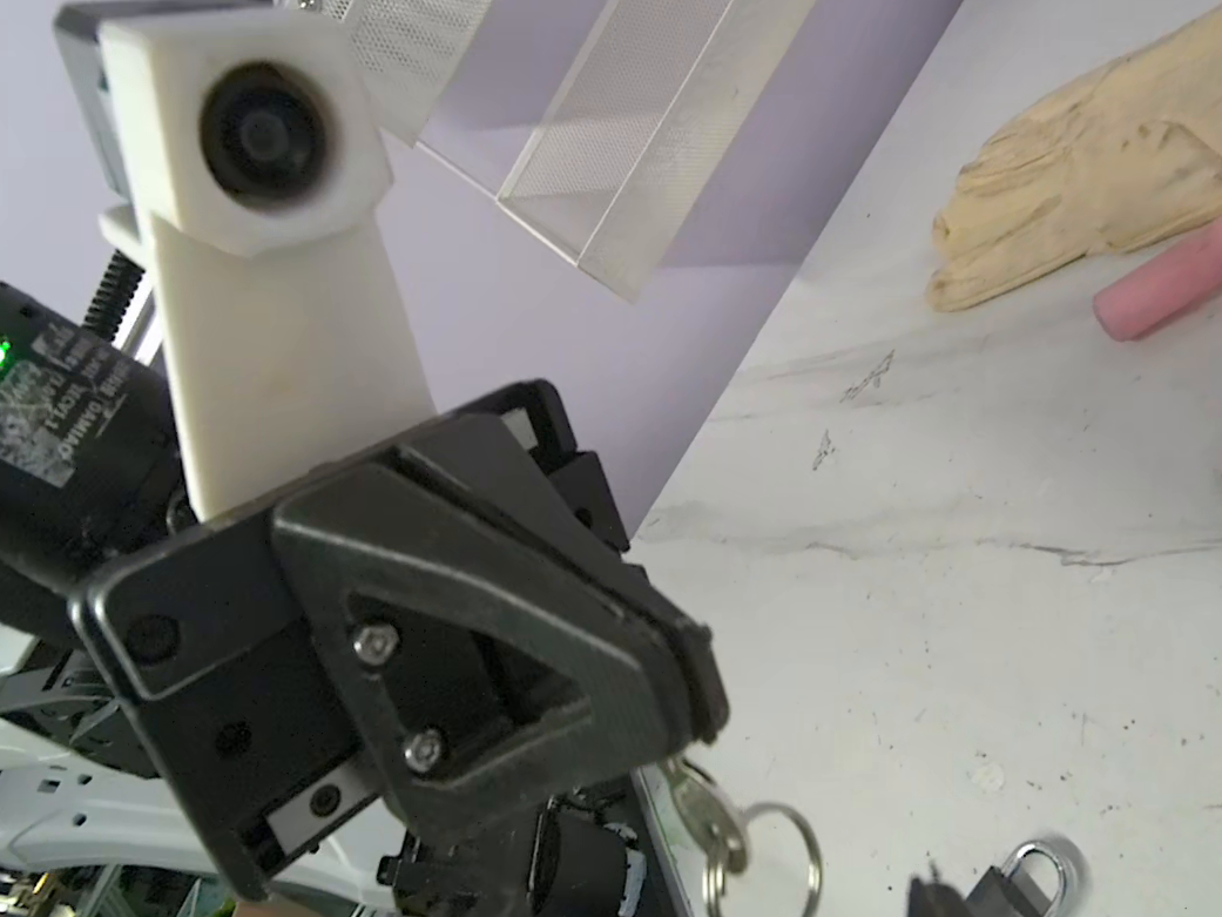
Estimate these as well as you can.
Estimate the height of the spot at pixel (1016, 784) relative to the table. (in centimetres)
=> Approx. 0.0 cm
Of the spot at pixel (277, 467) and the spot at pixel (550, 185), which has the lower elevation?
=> The spot at pixel (550, 185)
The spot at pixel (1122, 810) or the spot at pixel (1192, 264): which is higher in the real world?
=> The spot at pixel (1192, 264)
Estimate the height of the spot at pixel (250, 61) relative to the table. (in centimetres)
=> Approx. 32.7 cm
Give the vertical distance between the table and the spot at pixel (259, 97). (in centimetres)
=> Approx. 32.4 cm
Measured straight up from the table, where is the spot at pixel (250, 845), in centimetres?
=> Approx. 27.1 cm
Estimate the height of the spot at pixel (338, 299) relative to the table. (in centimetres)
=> Approx. 30.1 cm
